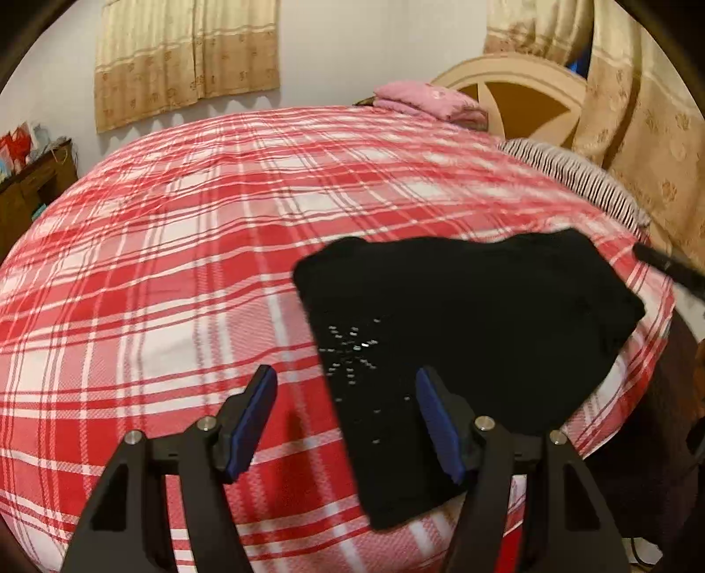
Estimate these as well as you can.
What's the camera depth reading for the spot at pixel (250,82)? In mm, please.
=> About 1414 millimeters.
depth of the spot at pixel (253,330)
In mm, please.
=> 170 millimeters.
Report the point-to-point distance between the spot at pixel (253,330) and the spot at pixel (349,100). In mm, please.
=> It comes to 2370 millimeters.
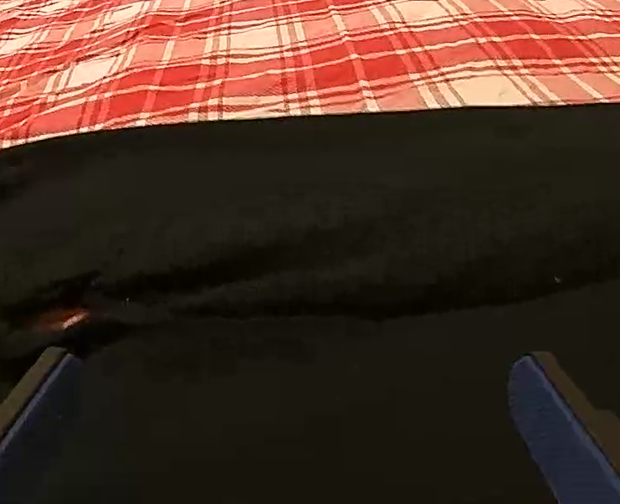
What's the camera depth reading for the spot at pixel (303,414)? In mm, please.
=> About 189 millimeters.
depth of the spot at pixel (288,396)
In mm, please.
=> 195 millimeters.
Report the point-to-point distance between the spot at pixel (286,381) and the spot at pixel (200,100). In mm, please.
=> It comes to 250 millimeters.
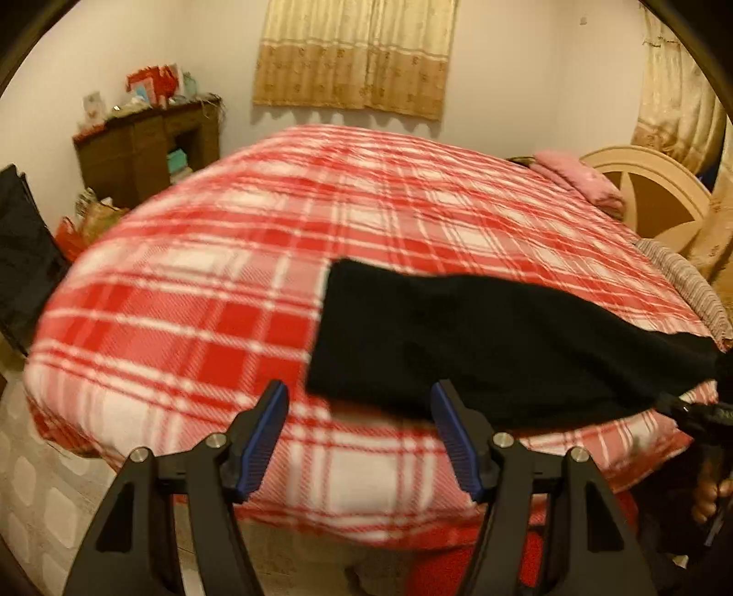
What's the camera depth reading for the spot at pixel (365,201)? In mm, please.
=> About 408 millimeters.
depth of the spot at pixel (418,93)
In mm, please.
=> 1618 millimeters.
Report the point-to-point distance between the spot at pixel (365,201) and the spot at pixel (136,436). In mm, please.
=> It comes to 407 millimeters.
